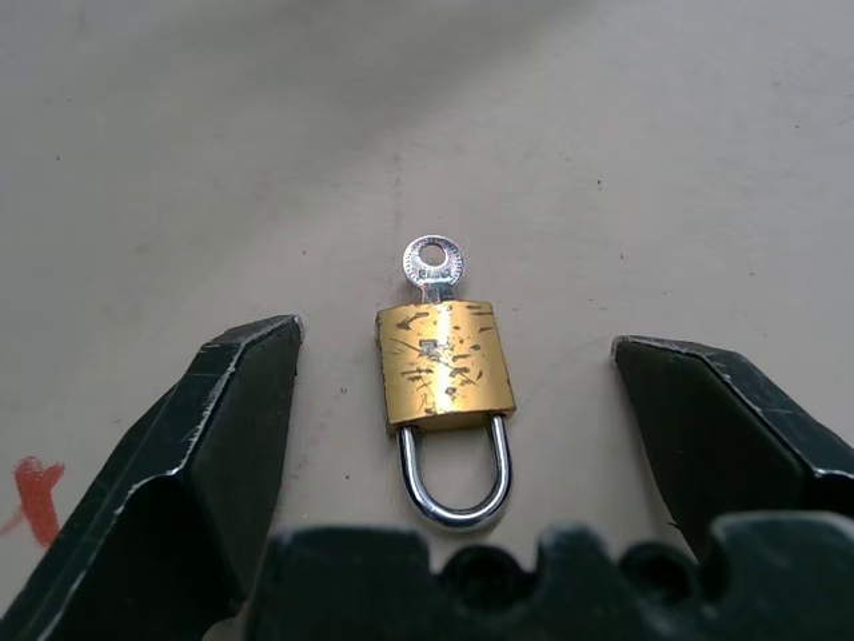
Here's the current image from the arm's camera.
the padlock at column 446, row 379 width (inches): 1
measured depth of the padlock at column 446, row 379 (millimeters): 94
